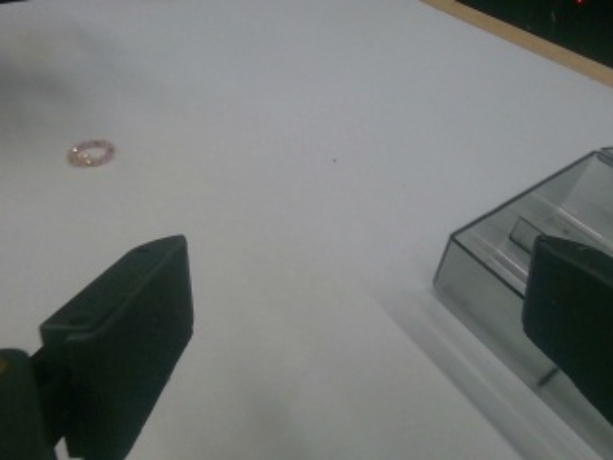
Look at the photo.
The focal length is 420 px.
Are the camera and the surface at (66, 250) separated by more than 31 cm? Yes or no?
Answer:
no
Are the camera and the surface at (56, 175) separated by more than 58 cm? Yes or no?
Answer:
no
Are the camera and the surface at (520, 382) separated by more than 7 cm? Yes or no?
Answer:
yes
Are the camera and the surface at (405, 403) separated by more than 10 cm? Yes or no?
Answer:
yes
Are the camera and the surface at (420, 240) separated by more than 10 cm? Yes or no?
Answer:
yes
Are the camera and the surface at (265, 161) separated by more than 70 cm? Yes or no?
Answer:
no
